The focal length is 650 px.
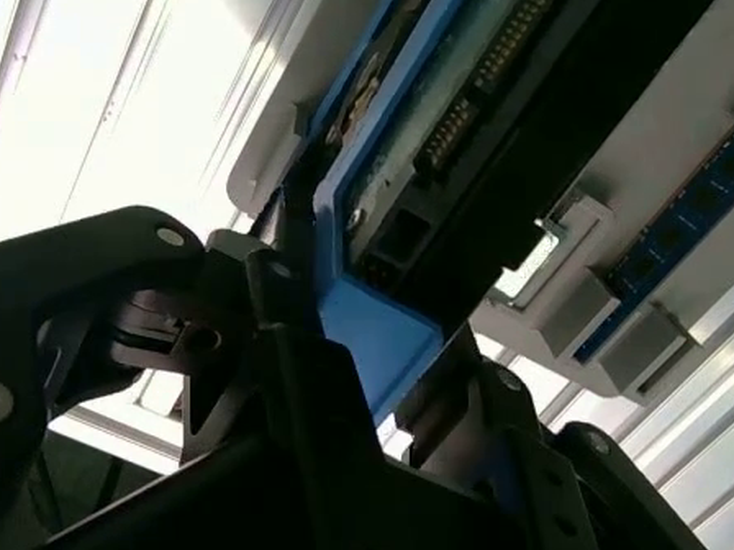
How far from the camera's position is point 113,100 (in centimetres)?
24.4

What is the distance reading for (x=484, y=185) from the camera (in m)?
0.10

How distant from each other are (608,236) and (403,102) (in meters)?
0.18

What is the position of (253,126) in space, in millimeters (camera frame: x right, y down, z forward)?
(-45, -58, 253)

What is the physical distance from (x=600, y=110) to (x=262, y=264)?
5.7 centimetres

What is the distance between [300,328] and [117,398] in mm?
244

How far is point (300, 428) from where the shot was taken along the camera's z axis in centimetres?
7.6

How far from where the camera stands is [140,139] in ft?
0.82

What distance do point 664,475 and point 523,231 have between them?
11.86 inches

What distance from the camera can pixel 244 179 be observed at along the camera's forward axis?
0.26 metres

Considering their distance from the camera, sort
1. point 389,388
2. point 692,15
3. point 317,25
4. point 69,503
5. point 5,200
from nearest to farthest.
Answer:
point 692,15 → point 389,388 → point 317,25 → point 5,200 → point 69,503

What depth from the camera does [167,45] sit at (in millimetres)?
237

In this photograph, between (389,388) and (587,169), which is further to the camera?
(587,169)

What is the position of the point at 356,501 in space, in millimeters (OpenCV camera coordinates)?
(-1, 25, 70)

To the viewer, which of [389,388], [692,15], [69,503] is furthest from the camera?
[69,503]

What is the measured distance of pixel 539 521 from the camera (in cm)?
8.3

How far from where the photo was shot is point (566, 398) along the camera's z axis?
1.063 ft

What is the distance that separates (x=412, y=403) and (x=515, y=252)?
39mm

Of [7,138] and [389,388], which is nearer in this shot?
[389,388]

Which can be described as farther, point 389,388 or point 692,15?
point 389,388

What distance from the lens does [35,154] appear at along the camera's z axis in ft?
0.82

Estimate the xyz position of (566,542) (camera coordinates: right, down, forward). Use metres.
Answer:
(0.025, 0.033, 0.081)

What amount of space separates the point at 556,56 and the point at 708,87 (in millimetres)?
189
